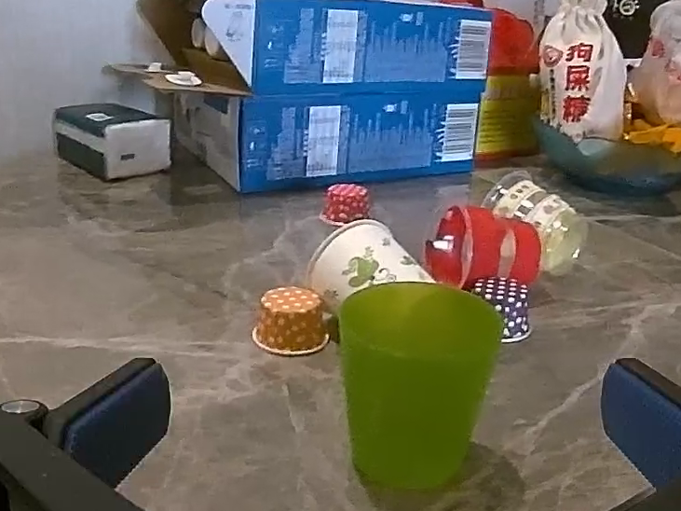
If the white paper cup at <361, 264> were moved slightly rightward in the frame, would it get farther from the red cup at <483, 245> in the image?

no

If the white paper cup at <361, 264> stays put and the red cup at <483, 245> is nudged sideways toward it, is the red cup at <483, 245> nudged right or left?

left

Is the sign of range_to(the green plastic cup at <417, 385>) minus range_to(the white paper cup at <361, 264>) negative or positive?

negative

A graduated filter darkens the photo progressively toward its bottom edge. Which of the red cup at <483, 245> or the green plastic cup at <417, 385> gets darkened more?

the green plastic cup

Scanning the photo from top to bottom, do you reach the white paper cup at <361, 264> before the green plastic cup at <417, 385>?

yes

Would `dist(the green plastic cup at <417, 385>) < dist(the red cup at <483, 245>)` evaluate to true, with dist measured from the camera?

yes

